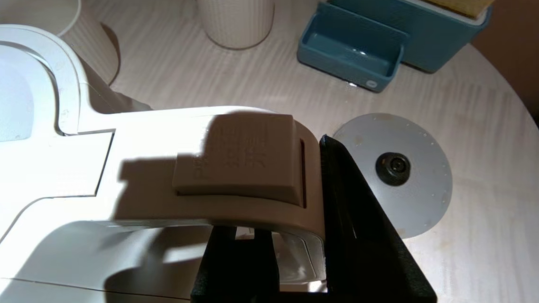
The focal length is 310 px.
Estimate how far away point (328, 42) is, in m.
0.400
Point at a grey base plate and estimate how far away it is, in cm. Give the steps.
Position in the image: (377, 133)
Opposite edges: (368, 114), (439, 220)
Apparent size = √((439 - 368)² + (220 - 114)²) = 128 px
Real size ≈ 13.8 cm
Depth = focal length × real size / apparent size = 310 × 13.8 / 128 = 33.4 cm
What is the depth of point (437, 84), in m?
0.394
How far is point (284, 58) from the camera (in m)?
0.393
